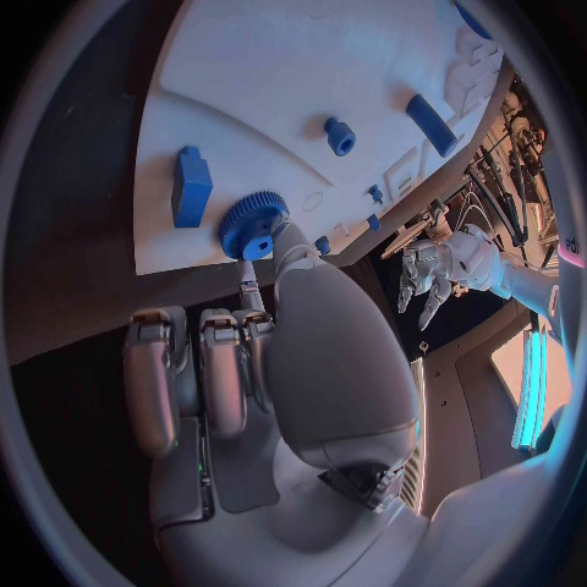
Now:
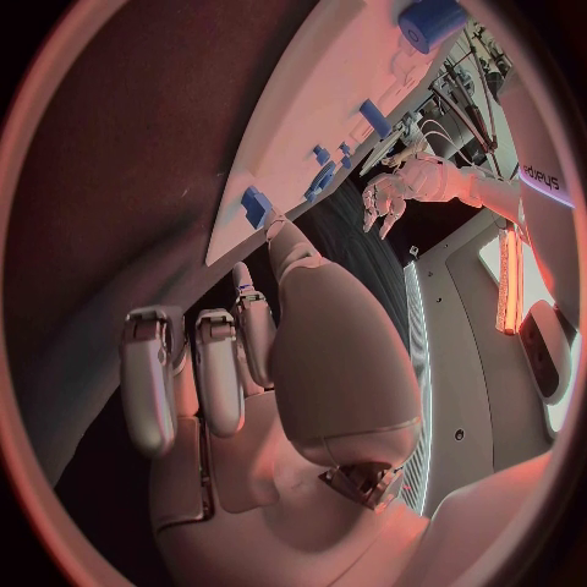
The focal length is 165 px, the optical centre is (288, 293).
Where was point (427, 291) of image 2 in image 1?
[432, 393]
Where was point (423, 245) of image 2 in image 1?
[434, 343]
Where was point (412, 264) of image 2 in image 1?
[420, 360]
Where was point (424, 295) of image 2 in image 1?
[429, 395]
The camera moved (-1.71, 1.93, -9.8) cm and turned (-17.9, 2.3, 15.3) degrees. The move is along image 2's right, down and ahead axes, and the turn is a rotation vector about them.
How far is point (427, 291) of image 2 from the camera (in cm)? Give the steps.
In image 1: (432, 393)
Lens distortion: too large to triangulate
Depth ≈ 197.8 cm
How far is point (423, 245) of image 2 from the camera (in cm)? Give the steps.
In image 1: (434, 343)
Lens distortion: too large to triangulate
Depth ≈ 234.8 cm
